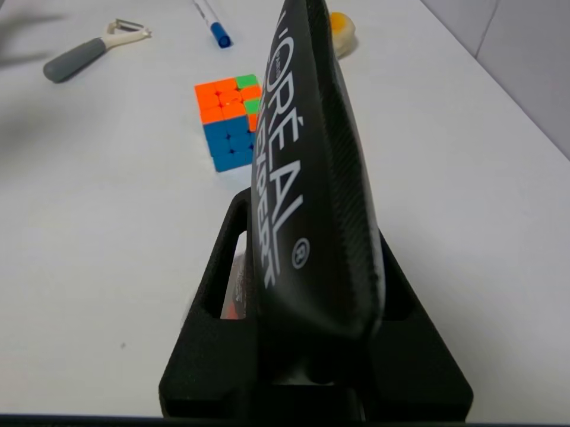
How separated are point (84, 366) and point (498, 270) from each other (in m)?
0.296

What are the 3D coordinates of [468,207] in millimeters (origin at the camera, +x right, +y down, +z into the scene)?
(147, -5, 321)

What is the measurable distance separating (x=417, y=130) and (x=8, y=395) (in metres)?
0.388

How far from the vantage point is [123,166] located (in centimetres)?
35.8

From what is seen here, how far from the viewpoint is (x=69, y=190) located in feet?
1.110

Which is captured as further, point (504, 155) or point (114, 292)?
point (504, 155)

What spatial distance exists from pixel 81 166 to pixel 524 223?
1.268 feet

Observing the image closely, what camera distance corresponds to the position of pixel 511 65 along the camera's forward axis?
1.294ft

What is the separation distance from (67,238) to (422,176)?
0.998ft

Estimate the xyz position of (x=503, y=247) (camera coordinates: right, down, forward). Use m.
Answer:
(0.163, 0.025, 0.299)

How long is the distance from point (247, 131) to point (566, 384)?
0.917 feet

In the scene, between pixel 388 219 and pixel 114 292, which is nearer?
pixel 114 292

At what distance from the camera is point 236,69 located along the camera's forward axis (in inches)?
18.00

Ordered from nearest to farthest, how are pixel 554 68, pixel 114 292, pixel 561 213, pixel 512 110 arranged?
pixel 114 292 < pixel 561 213 < pixel 554 68 < pixel 512 110

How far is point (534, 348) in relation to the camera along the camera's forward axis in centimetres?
25.6

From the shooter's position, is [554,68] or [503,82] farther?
[503,82]

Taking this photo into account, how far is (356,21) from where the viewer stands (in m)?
0.512

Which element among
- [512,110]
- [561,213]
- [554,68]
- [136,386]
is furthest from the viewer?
[512,110]

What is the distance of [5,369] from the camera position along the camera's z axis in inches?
9.45

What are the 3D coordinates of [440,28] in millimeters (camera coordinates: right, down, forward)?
(189, -227, 487)

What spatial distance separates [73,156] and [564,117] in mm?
446

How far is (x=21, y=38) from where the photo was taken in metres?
0.514

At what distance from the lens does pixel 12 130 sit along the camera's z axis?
0.390 m
